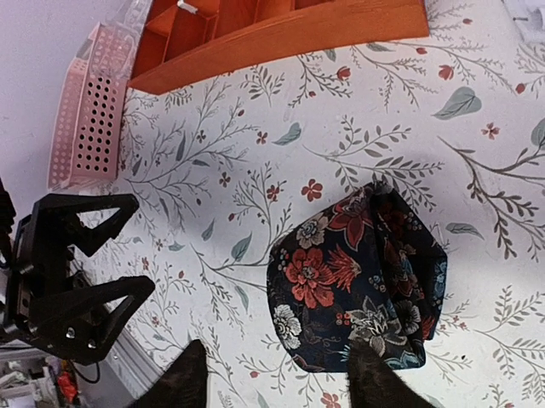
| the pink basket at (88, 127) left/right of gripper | left |
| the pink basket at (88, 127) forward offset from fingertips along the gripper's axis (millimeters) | 327 |
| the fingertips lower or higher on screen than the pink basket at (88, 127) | lower |
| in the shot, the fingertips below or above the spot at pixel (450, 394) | above |
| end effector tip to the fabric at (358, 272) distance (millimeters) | 53 |
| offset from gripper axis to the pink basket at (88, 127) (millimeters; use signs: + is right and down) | [-286, -32] |
